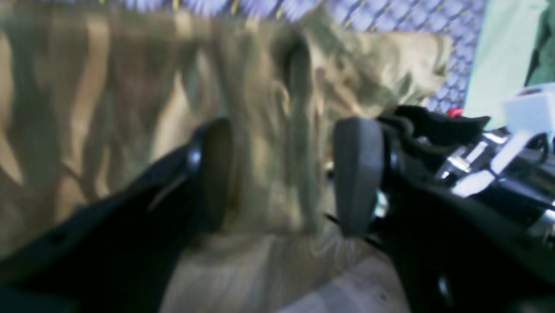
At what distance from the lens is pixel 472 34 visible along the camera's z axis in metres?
0.305

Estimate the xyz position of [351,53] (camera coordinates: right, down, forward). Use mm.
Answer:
(50, -70, 184)

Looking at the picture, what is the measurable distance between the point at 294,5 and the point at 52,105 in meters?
0.156

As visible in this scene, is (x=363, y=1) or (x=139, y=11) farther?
(x=363, y=1)

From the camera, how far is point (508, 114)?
0.202 m

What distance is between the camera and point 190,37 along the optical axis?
164 mm

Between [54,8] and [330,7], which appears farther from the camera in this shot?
[330,7]

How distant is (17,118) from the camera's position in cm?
13.7

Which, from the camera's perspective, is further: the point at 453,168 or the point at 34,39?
the point at 453,168

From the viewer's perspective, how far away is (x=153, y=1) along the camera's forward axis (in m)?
0.151

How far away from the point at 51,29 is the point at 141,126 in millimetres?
61

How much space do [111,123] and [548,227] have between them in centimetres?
30.2

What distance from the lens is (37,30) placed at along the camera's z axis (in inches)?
5.19

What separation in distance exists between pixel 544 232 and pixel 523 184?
0.037 metres

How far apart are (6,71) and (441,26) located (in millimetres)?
338

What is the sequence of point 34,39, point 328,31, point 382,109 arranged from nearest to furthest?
point 34,39
point 328,31
point 382,109

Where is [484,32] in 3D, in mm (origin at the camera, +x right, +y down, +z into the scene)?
(251, -149, 319)

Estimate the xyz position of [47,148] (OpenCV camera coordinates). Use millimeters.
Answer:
(-120, -4, 147)

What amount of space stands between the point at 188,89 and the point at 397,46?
158 millimetres

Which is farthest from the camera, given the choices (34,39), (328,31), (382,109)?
(382,109)

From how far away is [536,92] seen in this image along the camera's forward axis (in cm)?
18.9

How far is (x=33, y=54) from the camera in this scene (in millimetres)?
133

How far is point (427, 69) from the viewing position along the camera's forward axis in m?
0.234
